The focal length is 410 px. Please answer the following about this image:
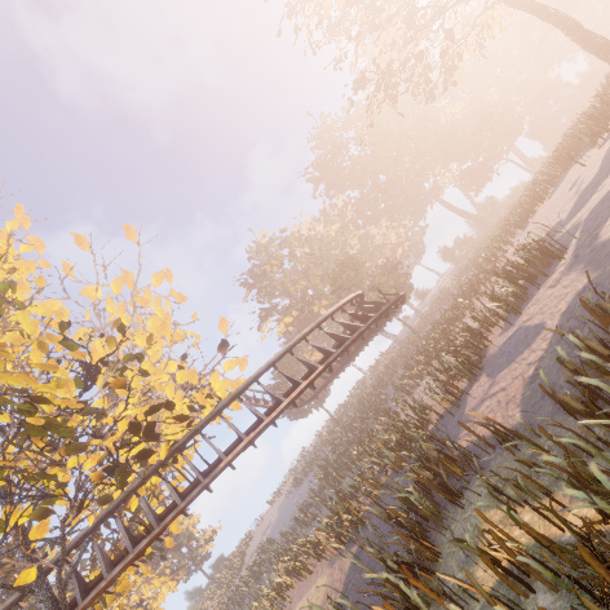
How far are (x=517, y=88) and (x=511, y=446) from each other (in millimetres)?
78720

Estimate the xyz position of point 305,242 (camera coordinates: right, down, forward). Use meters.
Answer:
(0.38, -8.26, 57.88)

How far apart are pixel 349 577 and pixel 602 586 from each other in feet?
34.5

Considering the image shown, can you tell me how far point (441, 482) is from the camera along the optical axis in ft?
27.8

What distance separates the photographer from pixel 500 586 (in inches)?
224

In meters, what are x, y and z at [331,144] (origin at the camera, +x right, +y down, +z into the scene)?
(4.90, -26.74, 72.80)

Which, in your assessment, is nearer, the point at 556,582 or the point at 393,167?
the point at 556,582

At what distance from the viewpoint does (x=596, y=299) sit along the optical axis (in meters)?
8.88

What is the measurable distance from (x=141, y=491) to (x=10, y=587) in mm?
5357

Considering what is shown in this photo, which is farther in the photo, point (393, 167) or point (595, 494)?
point (393, 167)

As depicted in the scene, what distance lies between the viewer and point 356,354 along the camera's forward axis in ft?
102

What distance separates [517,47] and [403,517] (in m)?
81.9

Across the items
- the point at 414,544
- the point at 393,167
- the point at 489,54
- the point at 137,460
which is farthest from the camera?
the point at 489,54

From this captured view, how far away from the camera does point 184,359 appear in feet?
50.3

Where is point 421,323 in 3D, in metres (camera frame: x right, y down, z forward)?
(14.54, 2.47, 49.73)

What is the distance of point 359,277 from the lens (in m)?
42.0

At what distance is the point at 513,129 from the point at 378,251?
915 inches

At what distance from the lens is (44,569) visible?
12555 mm

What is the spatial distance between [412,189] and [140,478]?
62305 millimetres

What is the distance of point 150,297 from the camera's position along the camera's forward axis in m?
14.4

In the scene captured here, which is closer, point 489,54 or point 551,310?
point 551,310

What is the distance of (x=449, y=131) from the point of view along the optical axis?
5788 centimetres

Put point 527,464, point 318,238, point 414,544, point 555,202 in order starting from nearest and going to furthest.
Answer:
point 527,464
point 414,544
point 555,202
point 318,238
